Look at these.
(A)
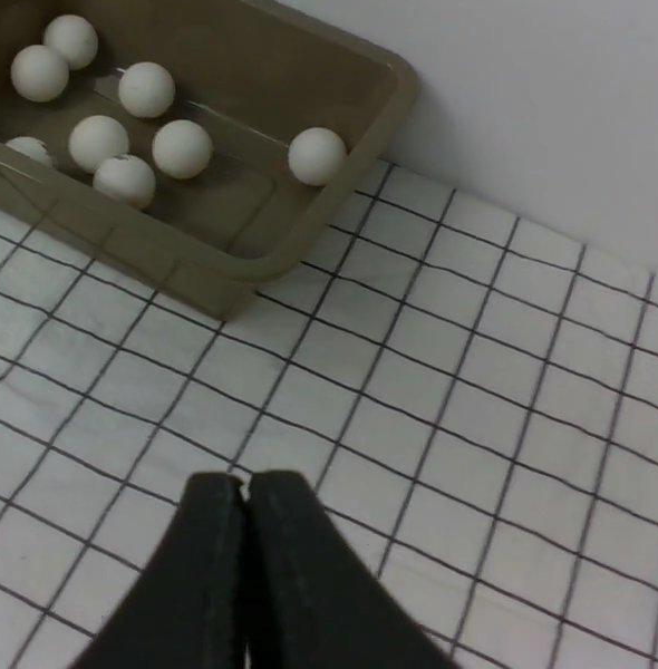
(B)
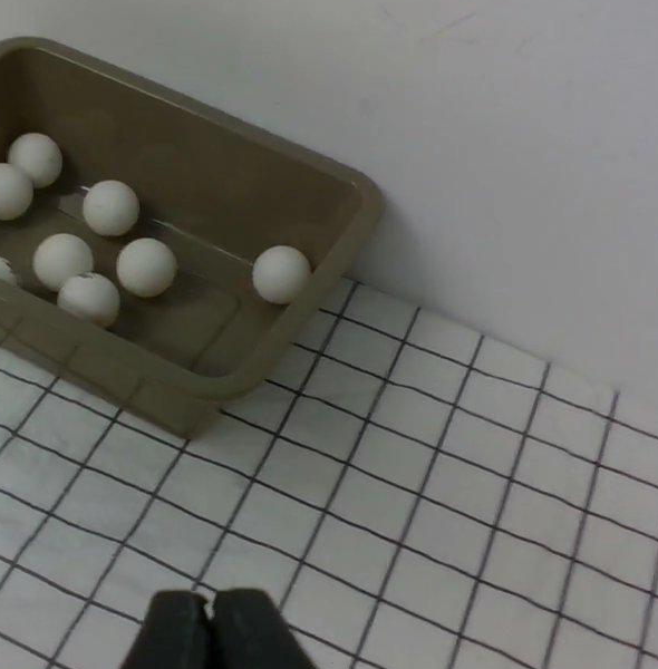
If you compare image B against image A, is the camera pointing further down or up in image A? down
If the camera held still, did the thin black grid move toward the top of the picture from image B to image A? yes
